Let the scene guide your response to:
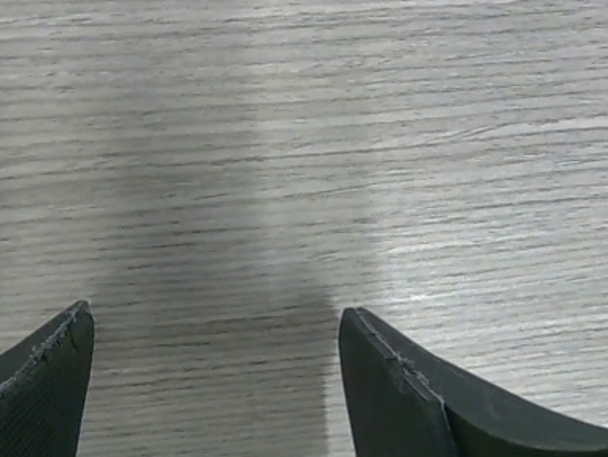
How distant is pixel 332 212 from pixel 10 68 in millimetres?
88

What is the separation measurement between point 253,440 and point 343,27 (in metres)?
0.109

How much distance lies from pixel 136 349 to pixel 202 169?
4.8cm

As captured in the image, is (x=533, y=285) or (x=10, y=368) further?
(x=533, y=285)

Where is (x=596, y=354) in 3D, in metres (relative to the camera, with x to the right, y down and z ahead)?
(0.079, 0.035, 0.176)

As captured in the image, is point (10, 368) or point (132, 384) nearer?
point (10, 368)

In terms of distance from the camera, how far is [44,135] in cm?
14.6

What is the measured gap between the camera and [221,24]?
0.156 metres

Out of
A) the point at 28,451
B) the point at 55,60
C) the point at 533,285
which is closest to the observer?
the point at 28,451

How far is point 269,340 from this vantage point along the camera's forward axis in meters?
0.157

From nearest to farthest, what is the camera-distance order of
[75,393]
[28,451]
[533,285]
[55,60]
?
[28,451] → [75,393] → [55,60] → [533,285]

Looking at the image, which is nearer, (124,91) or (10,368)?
(10,368)

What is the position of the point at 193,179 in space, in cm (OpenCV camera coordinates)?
(-2.8, -1.2, 15.4)

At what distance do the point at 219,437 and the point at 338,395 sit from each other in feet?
0.107

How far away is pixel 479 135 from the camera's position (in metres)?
0.170

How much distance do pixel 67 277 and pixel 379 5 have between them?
10.6 cm

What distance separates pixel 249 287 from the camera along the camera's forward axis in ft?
0.511

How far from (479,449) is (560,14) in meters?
0.140

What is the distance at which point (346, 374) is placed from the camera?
0.151 m

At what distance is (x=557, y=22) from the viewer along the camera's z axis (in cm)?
17.5

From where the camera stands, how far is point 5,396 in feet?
0.283

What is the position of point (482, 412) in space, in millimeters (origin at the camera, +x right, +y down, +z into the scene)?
(24, 25, 87)

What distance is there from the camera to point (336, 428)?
16.0 centimetres
